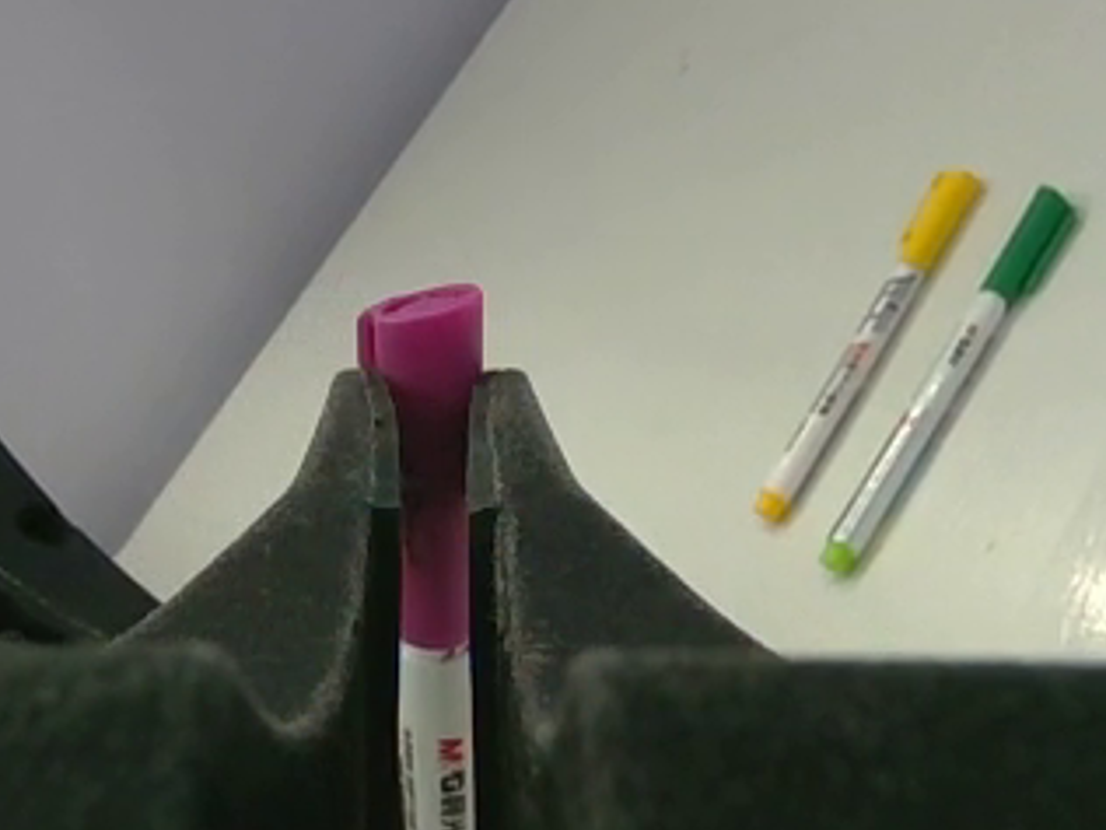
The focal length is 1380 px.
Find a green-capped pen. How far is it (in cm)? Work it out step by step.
Position in the image: (1044, 225)
Edge pixels: (835, 572), (1062, 198)
Span in pixels = √((1062 - 835)² + (572 - 198)²) = 437 px
True span ≈ 14.2 cm
Depth = focal length · true span / span in pixels = 1380 · 14.2 / 437 = 44.8 cm
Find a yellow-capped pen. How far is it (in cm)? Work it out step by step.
Position in the image: (953, 197)
Edge pixels: (763, 519), (964, 174)
Span in pixels = √((964 - 763)² + (519 - 174)²) = 399 px
True span ≈ 14.1 cm
Depth = focal length · true span / span in pixels = 1380 · 14.1 / 399 = 48.8 cm
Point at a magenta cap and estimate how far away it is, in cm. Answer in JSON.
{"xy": [421, 337], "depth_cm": 14.0}
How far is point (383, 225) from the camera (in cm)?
82.4
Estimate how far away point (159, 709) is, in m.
0.035
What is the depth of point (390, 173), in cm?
86.6
